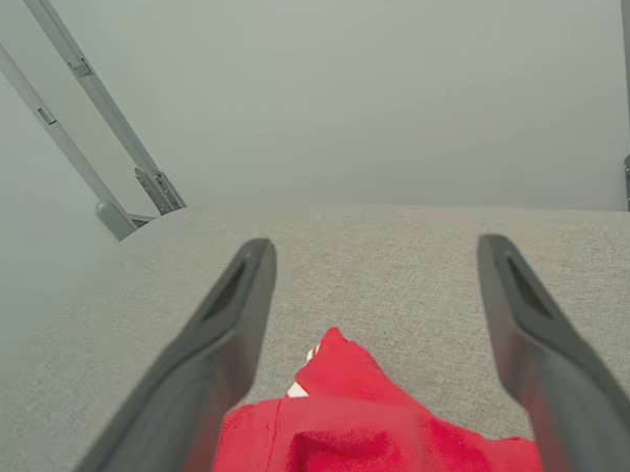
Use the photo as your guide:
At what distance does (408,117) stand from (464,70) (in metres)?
0.12

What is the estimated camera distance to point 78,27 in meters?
1.02

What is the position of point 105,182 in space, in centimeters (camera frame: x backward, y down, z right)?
(-118.2, -12.3, -46.9)

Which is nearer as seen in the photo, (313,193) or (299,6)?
(299,6)

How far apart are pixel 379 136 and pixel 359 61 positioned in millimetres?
125

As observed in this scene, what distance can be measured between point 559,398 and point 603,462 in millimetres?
10

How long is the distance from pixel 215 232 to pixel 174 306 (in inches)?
4.58

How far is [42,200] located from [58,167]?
0.08 m

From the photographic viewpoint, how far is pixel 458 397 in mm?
278

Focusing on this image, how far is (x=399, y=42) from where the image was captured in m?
0.67

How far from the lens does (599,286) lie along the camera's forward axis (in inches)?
12.02

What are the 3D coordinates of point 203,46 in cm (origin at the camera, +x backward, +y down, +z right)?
(-87.9, -32.8, -19.0)

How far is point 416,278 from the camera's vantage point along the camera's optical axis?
1.219 feet

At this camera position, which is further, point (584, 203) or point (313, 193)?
point (313, 193)

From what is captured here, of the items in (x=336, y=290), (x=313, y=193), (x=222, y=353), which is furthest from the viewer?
(x=313, y=193)

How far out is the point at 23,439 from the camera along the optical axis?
40.0cm

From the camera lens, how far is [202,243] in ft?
1.77

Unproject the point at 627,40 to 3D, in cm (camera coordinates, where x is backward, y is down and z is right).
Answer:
(-51.5, -21.2, 33.9)

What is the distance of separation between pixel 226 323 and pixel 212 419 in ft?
0.05

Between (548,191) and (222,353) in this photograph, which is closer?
(222,353)

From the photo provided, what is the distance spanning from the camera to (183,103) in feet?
3.33

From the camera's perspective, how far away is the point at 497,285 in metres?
0.09

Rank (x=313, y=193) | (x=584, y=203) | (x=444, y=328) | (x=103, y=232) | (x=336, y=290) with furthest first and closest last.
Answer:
(x=103, y=232), (x=313, y=193), (x=584, y=203), (x=336, y=290), (x=444, y=328)
